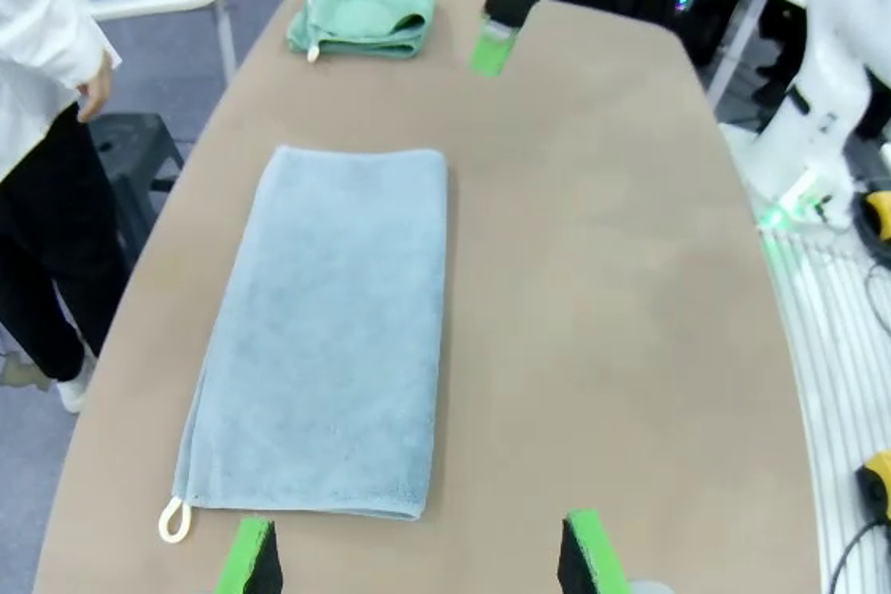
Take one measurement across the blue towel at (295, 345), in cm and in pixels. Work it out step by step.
True size ≈ 18.0 cm
Edges: (209, 338), (440, 357)
Size in the image = √((440 - 209)² + (357 - 338)²) = 232 px
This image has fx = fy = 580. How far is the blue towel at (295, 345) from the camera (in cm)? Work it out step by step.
Distance from the camera = focal length × true size / size in the image = 580 × 18.0 / 232 = 45.0 cm
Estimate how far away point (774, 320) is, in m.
0.479
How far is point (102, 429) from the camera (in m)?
0.389
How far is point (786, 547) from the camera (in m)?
0.378
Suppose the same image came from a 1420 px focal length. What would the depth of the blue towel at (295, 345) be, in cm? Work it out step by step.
Distance from the camera = focal length × true size / size in the image = 1420 × 18.0 / 232 = 110.2 cm
